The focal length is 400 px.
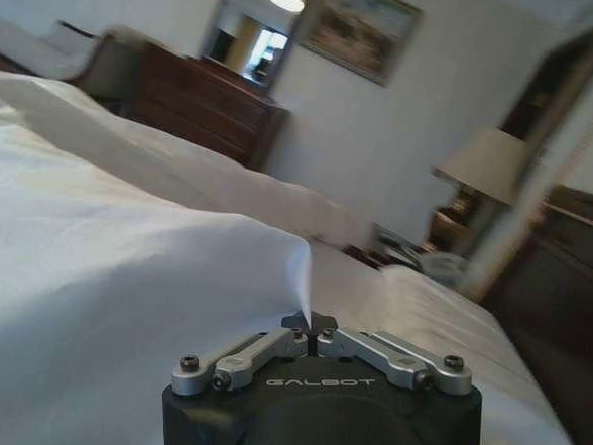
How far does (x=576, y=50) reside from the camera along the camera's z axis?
7.990ft

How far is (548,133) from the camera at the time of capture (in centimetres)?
206.3

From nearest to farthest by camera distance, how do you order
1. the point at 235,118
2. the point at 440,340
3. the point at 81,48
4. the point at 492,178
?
the point at 440,340 < the point at 492,178 < the point at 235,118 < the point at 81,48

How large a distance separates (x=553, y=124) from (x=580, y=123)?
297 millimetres

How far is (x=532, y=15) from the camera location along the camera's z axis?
2.895 meters

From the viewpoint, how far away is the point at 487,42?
2.987 metres

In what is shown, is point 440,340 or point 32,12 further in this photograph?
point 32,12

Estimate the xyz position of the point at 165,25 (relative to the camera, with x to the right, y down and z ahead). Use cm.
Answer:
(-115.1, -173.3, 346.3)

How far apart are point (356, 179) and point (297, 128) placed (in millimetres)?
670

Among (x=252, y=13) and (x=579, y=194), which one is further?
(x=252, y=13)

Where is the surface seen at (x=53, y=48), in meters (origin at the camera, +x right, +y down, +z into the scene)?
(-2.203, -1.577, 3.536)

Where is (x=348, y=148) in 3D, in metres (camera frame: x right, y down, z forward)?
(0.435, -0.621, 3.357)

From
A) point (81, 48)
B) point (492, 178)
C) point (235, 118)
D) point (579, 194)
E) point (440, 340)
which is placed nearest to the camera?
point (440, 340)

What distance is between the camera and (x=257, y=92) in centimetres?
335.0

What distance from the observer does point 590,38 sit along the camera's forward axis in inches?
89.74

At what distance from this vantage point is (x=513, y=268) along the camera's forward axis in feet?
5.080

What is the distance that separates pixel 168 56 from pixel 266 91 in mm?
817

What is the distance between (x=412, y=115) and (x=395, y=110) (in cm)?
14.2

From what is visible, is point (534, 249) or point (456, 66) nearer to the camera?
point (534, 249)

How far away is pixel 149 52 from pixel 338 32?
149.6 cm

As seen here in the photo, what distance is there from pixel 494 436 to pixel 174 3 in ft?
12.443

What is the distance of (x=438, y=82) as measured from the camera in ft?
10.211

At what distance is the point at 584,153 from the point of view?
63.35 inches
